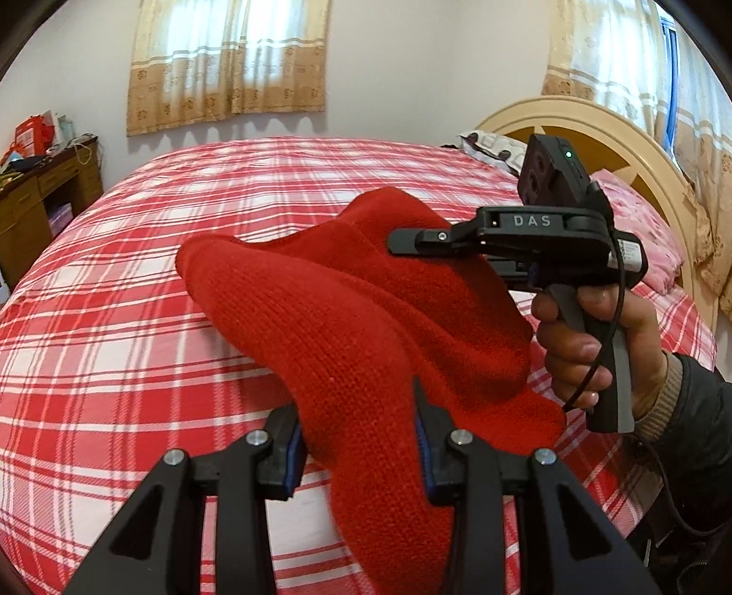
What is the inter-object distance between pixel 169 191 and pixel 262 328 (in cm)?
64.2

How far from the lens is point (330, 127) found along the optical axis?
1.878 m

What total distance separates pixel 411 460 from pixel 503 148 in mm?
1398

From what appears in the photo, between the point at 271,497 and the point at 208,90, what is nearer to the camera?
the point at 271,497

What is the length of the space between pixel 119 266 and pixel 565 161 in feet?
1.633

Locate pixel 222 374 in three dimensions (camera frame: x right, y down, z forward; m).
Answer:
(-0.118, 0.062, 0.207)

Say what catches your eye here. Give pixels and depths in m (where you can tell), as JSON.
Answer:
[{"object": "bed", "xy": [135, 319], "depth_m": 0.232}, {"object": "headboard", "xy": [601, 132]}]

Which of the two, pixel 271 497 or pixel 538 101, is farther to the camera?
pixel 538 101

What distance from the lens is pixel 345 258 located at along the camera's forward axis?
0.563 ft

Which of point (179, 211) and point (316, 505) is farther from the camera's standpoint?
point (179, 211)

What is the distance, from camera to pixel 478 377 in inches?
5.64

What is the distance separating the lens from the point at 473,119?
161.7cm

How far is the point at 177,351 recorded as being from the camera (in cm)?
21.5

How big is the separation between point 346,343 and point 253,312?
0.040 metres

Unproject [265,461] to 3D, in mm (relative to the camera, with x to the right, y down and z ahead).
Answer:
(-28, 46, 68)

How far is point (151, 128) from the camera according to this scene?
131.8 centimetres

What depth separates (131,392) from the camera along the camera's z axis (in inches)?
6.70

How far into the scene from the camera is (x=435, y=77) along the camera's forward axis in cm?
177.6
